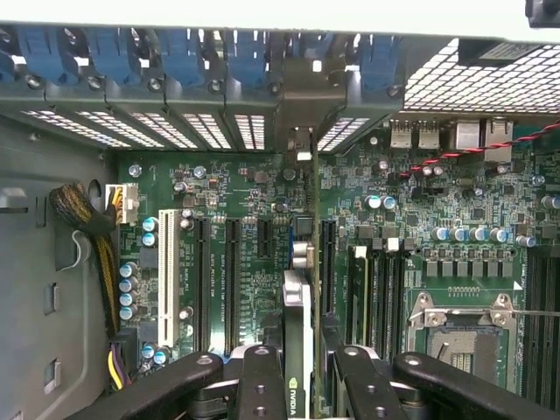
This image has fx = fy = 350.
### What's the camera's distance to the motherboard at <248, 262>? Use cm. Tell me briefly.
The camera is separated from the motherboard at <248, 262> by 22.8 centimeters.

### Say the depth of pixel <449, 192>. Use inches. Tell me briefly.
Pixel <449, 192> lies at roughly 9.1 inches from the camera.

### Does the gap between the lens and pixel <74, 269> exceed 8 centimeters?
yes

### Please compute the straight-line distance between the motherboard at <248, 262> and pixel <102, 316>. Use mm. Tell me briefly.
The distance from the motherboard at <248, 262> to pixel <102, 316> is 98 millimeters.

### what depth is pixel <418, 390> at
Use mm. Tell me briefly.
The distance from the camera to pixel <418, 390> is 93 millimeters.

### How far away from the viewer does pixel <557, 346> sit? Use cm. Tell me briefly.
The distance from the camera to pixel <557, 346> is 23.6 centimeters.

